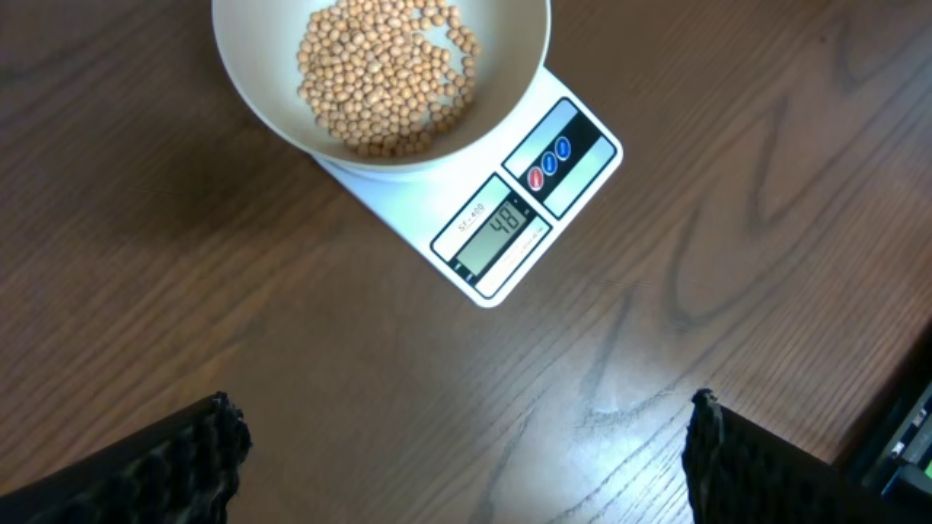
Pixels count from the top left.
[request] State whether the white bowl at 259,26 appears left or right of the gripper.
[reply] Left.
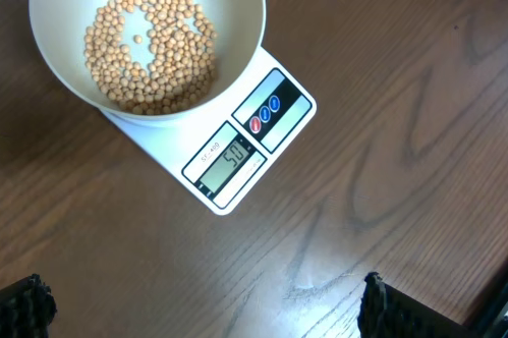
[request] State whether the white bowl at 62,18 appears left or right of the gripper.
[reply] Left.
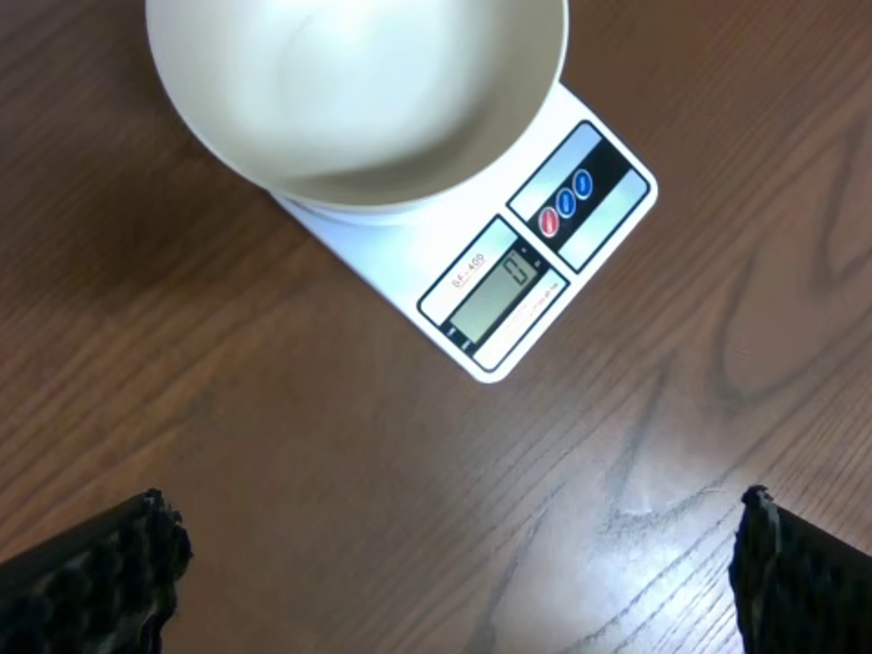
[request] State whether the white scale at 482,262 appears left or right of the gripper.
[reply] Right.
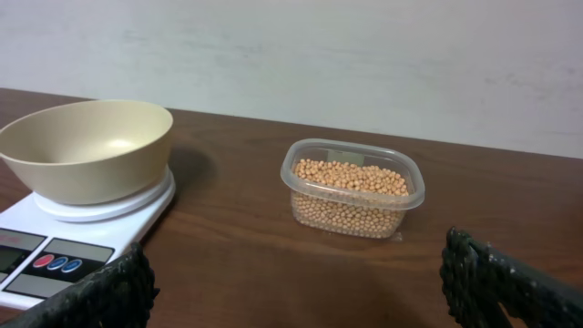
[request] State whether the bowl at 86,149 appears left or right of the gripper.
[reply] Left.
